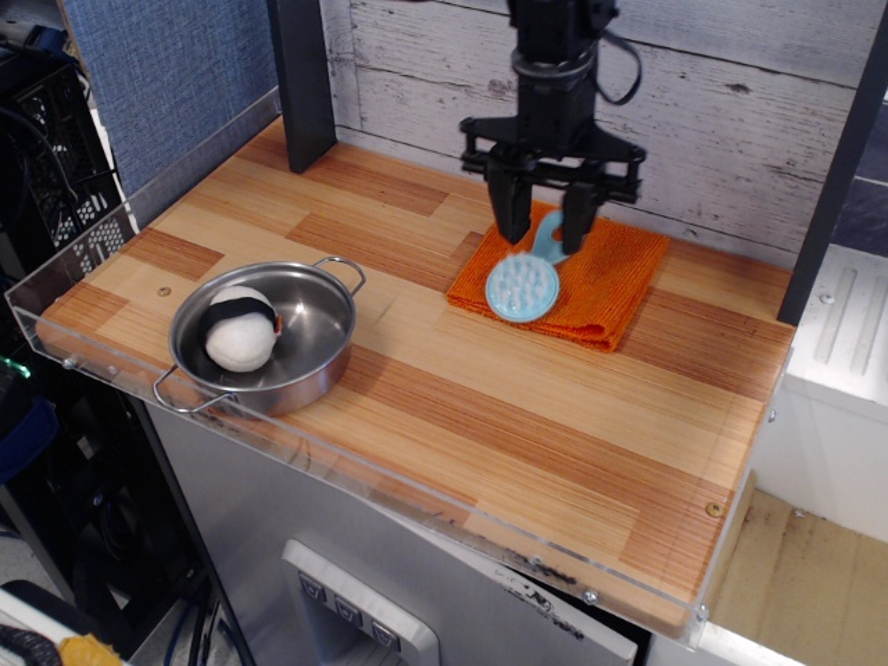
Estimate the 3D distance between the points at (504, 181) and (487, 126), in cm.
3.1
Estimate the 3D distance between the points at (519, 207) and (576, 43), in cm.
10.7
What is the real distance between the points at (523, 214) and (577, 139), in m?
0.065
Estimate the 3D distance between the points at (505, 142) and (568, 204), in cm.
4.7
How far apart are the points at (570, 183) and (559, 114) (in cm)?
3.9
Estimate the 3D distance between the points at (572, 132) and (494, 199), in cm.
6.1
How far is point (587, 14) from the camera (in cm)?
39.0
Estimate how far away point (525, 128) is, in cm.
43.9
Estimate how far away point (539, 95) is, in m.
0.423
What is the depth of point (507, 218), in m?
0.480
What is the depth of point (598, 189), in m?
0.449
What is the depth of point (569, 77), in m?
0.406
